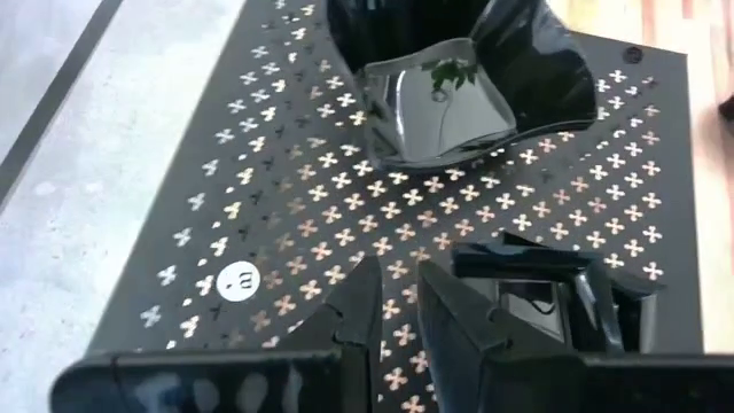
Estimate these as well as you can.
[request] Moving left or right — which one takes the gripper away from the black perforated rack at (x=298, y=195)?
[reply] right
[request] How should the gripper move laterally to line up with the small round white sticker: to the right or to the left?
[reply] left
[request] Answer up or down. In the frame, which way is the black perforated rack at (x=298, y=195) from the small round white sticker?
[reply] up
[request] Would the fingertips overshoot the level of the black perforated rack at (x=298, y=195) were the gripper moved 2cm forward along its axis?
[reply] No
